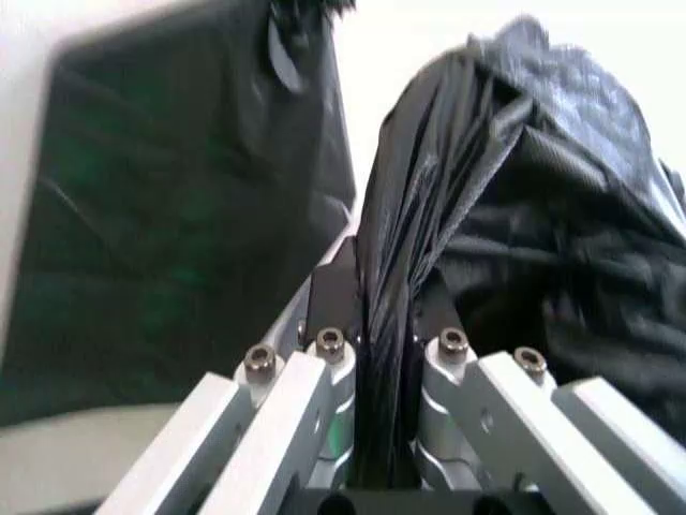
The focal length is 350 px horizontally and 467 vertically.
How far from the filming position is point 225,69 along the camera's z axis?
0.290 metres

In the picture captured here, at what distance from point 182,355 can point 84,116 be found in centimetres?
19.6

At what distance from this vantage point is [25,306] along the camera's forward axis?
275 mm

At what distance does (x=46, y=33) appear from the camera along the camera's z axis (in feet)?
0.777

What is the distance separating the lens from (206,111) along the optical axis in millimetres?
296

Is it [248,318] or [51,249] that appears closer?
[51,249]

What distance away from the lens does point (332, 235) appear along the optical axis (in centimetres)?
42.7

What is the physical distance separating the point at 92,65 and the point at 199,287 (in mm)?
168

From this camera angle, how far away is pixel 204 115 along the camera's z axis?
0.296 meters

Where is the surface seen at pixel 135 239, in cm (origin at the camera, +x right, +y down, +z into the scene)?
(-18.0, -1.3, 30.3)

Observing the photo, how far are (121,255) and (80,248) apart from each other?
2.9 centimetres

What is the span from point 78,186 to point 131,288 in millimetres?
80

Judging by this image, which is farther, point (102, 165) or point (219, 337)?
point (219, 337)

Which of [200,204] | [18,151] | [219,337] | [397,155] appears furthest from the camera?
[219,337]

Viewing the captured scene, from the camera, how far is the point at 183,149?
0.978 feet

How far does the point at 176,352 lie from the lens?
1.200 ft

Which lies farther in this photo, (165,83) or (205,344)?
(205,344)

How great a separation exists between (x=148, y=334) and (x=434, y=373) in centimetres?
33.1

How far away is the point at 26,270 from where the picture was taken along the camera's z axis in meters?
0.271

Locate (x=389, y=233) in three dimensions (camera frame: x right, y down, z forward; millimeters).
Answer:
(16, -6, 115)

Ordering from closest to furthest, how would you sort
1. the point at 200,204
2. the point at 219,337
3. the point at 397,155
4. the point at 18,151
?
1. the point at 397,155
2. the point at 18,151
3. the point at 200,204
4. the point at 219,337

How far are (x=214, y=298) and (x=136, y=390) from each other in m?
0.103

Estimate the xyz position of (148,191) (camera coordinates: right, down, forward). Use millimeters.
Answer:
(-164, -43, 295)
